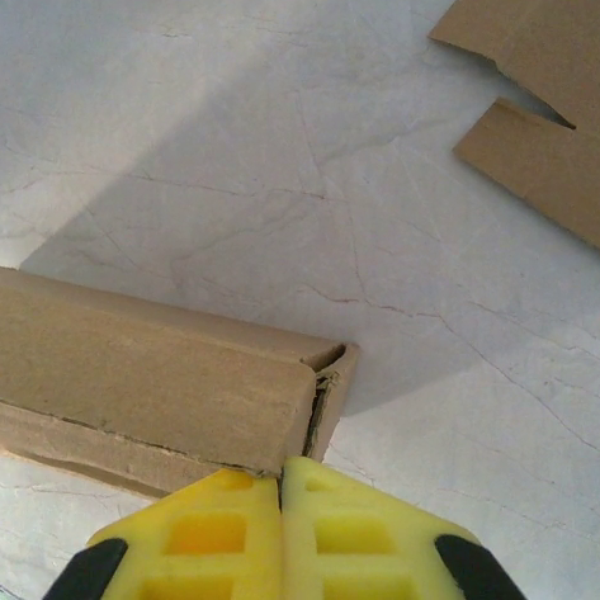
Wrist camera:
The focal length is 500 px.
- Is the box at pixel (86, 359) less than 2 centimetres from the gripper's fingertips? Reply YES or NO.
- NO.
